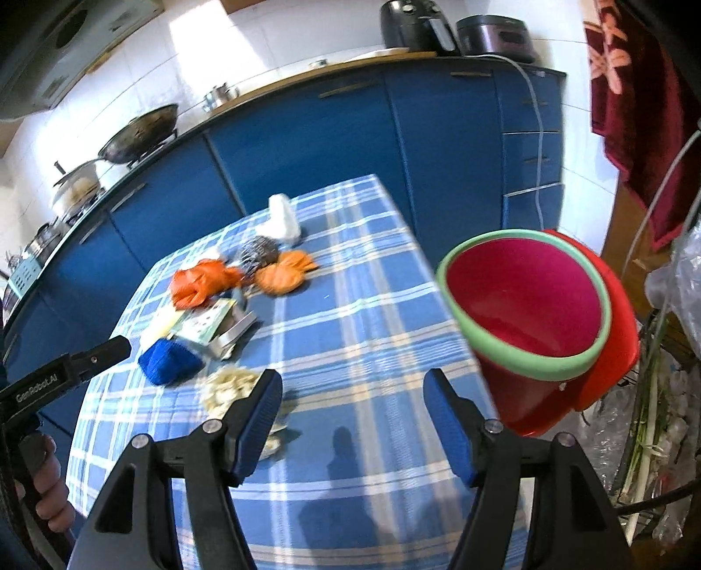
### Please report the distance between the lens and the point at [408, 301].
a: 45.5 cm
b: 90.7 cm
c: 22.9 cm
c

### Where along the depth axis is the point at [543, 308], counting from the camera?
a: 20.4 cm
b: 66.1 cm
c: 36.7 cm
c

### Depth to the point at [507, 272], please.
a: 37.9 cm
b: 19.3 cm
a

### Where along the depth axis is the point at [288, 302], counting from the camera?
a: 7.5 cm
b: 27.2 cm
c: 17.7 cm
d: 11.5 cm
b

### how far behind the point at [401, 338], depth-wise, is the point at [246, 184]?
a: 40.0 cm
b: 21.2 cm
a

